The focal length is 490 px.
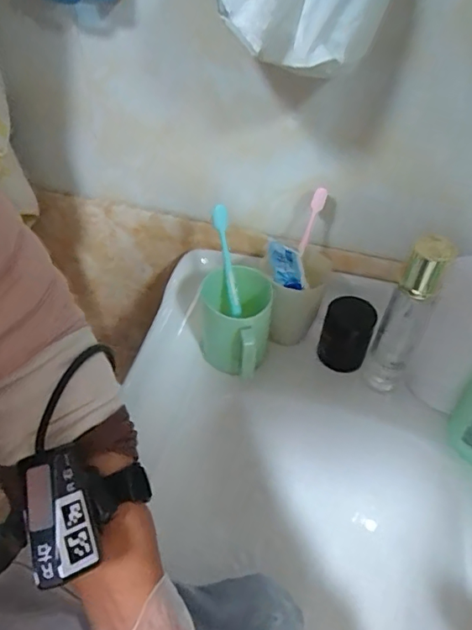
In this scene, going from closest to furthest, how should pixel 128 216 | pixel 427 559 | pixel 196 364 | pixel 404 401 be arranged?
pixel 427 559 < pixel 404 401 < pixel 196 364 < pixel 128 216

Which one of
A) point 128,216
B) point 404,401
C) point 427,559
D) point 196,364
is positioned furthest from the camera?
point 128,216

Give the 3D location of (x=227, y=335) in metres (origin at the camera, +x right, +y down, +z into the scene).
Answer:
(-0.009, 0.022, 0.513)

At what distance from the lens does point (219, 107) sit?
1.666 feet

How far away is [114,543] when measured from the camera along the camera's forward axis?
302mm

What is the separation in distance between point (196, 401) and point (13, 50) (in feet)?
1.503

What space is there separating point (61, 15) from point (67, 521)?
48.7 cm

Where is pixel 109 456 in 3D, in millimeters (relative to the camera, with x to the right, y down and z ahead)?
(-81, 90, 313)

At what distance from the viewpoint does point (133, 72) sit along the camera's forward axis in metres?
0.521

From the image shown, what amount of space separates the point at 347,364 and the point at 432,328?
0.354ft

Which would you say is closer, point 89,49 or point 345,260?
point 89,49

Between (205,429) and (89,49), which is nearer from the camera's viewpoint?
(89,49)

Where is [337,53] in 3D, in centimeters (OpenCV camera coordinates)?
(7.3, -18.9, 35.5)

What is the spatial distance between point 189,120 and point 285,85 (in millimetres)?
122

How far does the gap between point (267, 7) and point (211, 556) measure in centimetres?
53.1

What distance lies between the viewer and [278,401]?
0.581m

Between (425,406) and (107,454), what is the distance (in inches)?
14.75

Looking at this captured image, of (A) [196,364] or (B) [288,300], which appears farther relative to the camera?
(A) [196,364]

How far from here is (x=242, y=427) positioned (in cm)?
58.8

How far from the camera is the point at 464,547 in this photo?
468 millimetres

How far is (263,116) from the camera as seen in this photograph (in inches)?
19.85

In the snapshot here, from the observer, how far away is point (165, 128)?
0.553 metres

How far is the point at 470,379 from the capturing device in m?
0.477
